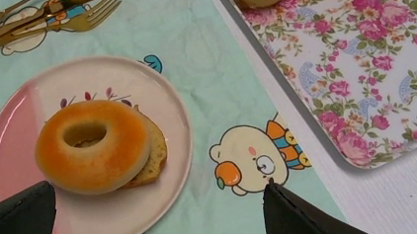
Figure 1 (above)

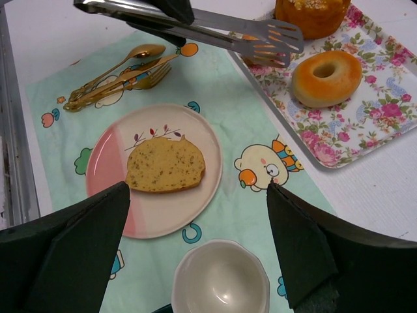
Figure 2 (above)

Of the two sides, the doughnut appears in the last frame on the right.
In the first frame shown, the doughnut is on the left.
